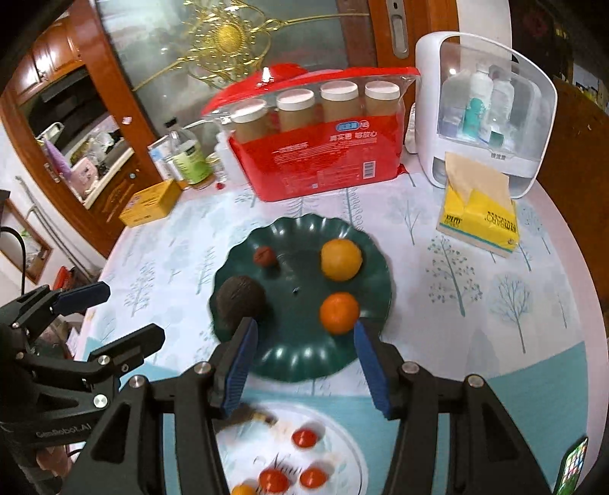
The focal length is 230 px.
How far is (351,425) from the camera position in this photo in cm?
20.7

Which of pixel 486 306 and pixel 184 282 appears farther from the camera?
pixel 184 282

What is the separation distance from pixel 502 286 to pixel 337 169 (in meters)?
0.32

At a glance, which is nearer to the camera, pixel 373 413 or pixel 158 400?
pixel 158 400

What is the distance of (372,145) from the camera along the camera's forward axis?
1.071 feet

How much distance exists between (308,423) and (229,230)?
0.34m

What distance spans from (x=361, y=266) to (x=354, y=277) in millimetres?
17

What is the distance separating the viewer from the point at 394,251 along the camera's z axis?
31.9 centimetres

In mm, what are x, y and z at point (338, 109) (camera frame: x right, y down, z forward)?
(47, -216, 278)

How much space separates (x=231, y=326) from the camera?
264 millimetres

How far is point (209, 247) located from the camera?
39.9 centimetres

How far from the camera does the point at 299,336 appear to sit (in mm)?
273

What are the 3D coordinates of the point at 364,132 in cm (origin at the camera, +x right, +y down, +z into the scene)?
(8.8, -19.5, 30.5)

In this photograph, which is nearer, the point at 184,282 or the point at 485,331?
the point at 485,331

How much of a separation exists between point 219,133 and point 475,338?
1.851ft

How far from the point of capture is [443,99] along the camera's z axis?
0.23 m

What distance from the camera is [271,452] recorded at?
200mm

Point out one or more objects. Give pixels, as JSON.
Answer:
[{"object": "clear plate", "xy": [353, 449]}]
